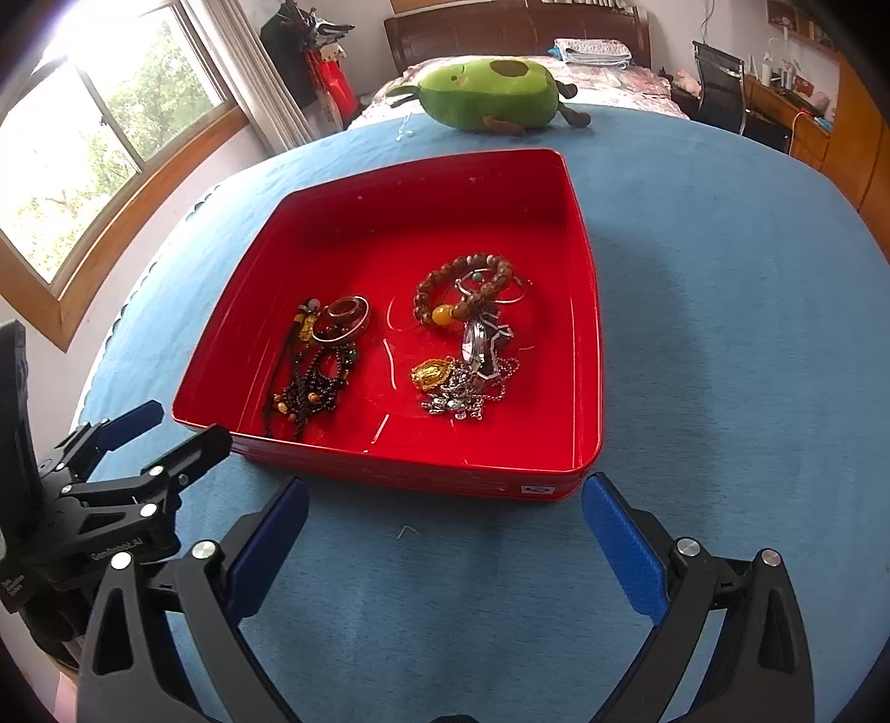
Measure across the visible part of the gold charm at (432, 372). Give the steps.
True size: about 2.7 cm
Endpoints: (414, 382), (452, 362)
Size in the image = sqrt((452 - 414)^2 + (382 - 362)^2) = 43 px
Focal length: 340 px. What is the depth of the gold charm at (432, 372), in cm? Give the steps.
Distance from the camera = focal length * true size / size in the image = 340 * 2.7 / 43 = 21.3 cm
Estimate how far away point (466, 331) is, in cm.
20.8
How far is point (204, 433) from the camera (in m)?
0.131
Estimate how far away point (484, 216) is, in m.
0.264
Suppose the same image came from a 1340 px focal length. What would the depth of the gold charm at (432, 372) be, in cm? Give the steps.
Distance from the camera = focal length * true size / size in the image = 1340 * 2.7 / 43 = 84.1 cm
